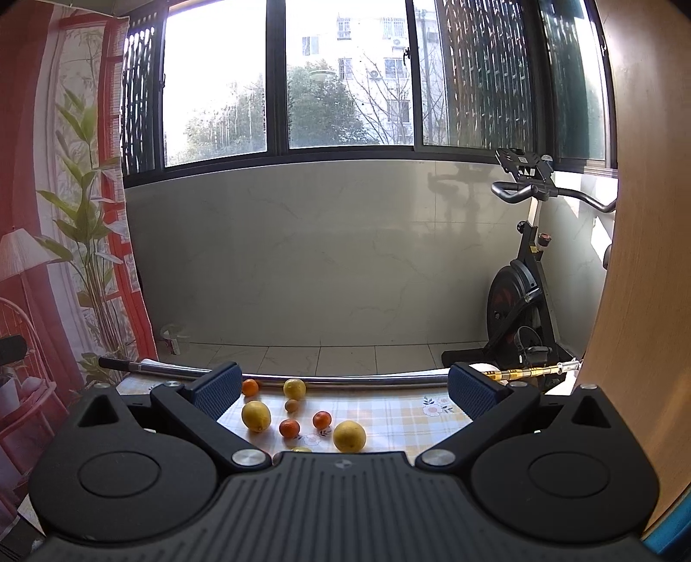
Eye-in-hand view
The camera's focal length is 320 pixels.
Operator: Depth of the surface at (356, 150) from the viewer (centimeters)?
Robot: About 150.9 cm from the camera.
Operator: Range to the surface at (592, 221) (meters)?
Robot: Roughly 1.012 m from the viewpoint.
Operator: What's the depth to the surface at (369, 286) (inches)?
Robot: Maybe 64.2 in.
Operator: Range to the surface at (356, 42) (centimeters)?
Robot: I'd estimate 136.1 cm.
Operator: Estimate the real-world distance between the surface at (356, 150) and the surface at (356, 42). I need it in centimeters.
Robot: Roughly 63.7 cm in a straight line.
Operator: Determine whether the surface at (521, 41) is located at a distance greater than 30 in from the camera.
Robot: Yes.
